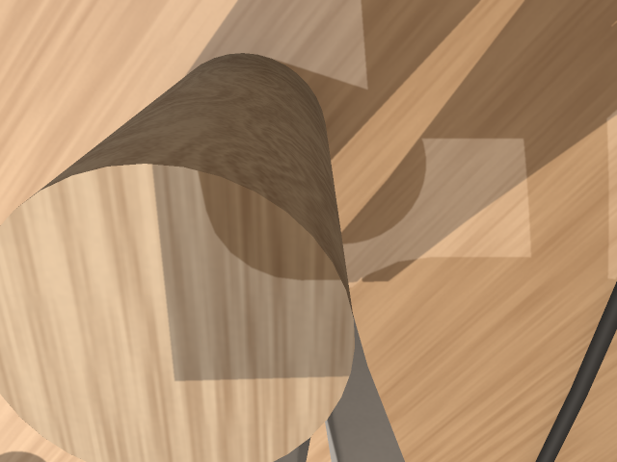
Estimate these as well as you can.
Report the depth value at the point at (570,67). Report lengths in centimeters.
10.5 centimeters
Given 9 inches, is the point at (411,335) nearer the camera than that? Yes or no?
yes
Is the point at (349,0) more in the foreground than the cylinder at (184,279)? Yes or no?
no
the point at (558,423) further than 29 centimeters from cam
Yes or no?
no
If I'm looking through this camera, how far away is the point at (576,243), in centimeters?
12.0 centimeters
